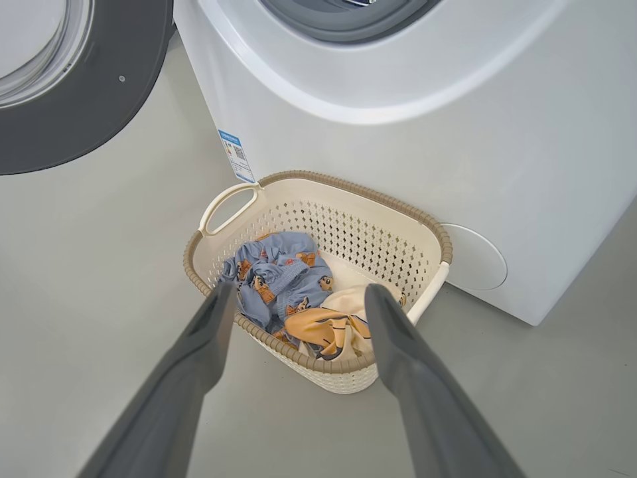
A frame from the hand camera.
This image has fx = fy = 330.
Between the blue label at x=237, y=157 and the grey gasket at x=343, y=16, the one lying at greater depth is the blue label.
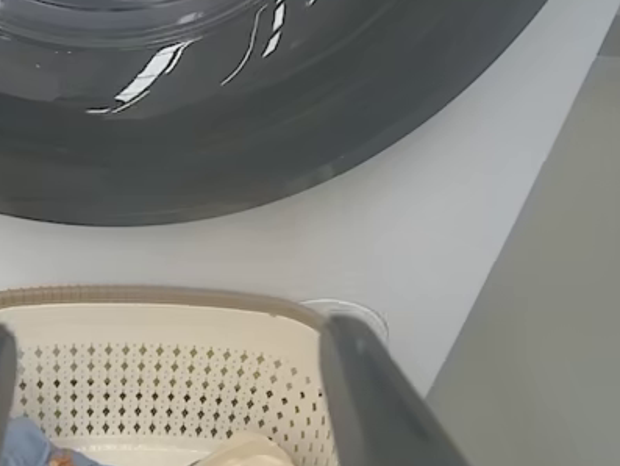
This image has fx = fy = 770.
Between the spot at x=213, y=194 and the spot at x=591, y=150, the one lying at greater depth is the spot at x=591, y=150.
